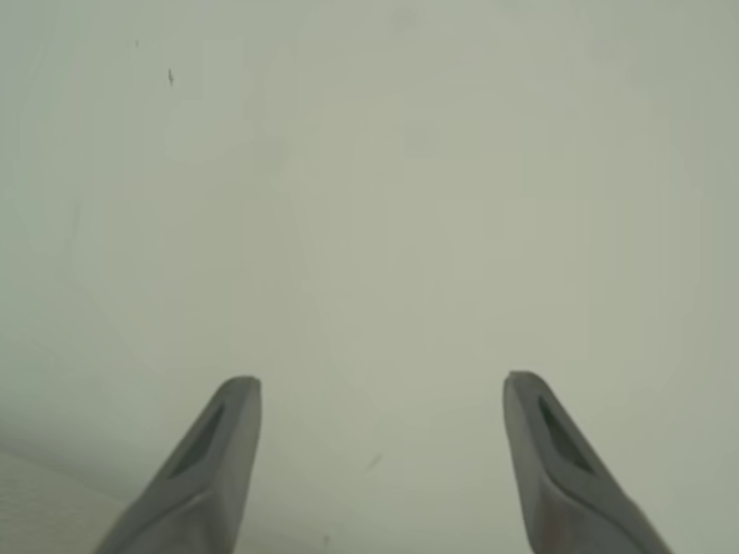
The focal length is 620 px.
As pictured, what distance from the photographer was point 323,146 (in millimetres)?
425

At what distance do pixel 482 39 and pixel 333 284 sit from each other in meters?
0.181

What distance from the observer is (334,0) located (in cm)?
40.5

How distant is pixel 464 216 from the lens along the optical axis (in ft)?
1.319

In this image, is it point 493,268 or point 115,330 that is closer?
point 493,268

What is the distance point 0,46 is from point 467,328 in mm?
406

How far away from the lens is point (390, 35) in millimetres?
397

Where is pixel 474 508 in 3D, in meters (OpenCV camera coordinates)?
(0.080, 0.175, 0.442)

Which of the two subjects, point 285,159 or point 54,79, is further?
point 54,79

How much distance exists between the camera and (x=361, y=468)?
46.6cm

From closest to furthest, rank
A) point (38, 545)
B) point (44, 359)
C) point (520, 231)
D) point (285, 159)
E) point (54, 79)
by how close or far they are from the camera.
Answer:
point (38, 545)
point (520, 231)
point (285, 159)
point (54, 79)
point (44, 359)

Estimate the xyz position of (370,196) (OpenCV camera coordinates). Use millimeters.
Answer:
(1, -53, 421)

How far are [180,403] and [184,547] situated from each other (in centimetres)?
46.0

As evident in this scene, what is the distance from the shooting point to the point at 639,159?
14.24 inches

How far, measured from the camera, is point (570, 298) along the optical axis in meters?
0.389

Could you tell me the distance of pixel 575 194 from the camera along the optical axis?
14.85 inches

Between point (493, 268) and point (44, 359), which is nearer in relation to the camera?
point (493, 268)

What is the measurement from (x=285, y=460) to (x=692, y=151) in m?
0.363

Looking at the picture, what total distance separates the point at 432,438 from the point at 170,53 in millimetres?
324

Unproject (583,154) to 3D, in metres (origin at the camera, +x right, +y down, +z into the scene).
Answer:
(0.127, -0.073, 0.372)

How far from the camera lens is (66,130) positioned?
49.0 centimetres

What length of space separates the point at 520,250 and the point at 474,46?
0.123 metres

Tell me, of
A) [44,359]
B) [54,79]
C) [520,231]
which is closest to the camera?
[520,231]
